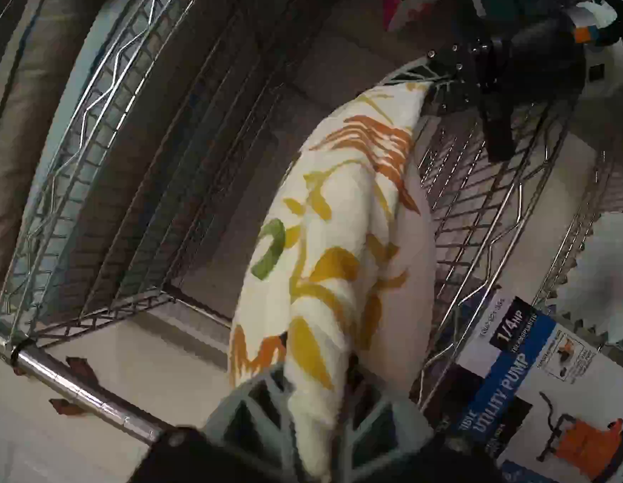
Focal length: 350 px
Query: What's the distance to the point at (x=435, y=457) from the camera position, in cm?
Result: 6.7 cm
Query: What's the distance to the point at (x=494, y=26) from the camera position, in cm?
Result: 24.2 cm
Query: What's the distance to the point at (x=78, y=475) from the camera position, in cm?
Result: 63.7 cm
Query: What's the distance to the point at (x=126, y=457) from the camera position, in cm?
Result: 65.1 cm
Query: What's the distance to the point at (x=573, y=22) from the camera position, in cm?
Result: 20.5 cm
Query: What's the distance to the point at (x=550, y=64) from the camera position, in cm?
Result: 21.9 cm
